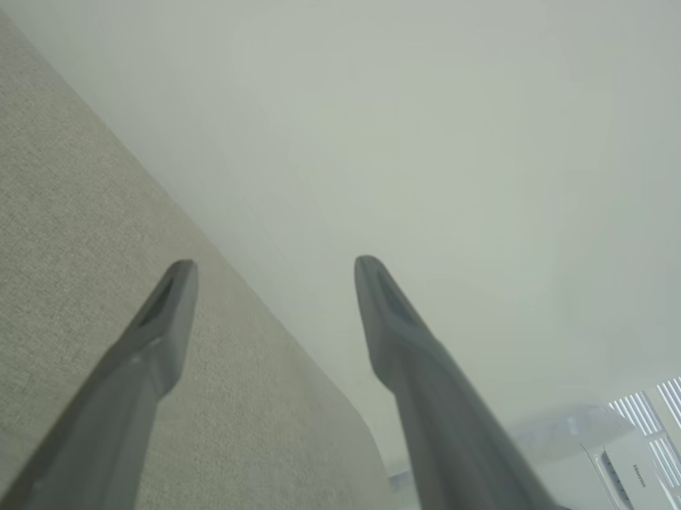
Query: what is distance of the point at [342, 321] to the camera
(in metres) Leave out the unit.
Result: 0.837
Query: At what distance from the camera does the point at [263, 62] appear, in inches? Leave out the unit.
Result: 20.6
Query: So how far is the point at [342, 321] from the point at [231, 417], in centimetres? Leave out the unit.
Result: 52.5
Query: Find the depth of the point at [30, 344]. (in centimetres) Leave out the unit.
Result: 18.4
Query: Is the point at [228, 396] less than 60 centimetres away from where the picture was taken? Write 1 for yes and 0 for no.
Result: 1
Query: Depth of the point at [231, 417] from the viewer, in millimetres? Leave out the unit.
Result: 320
